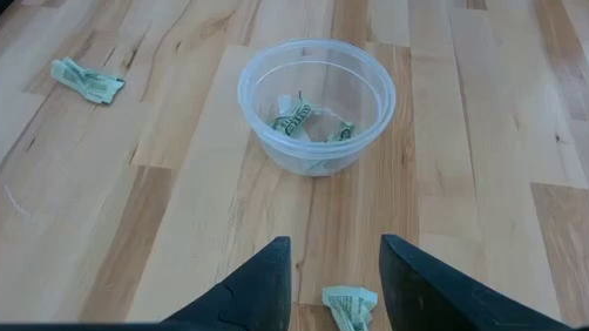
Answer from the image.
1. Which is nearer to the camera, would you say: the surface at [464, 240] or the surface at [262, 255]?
surface at [262, 255]
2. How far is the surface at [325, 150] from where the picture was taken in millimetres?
235
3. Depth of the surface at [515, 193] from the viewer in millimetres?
278
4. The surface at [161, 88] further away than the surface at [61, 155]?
Yes
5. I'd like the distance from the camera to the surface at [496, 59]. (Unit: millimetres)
369
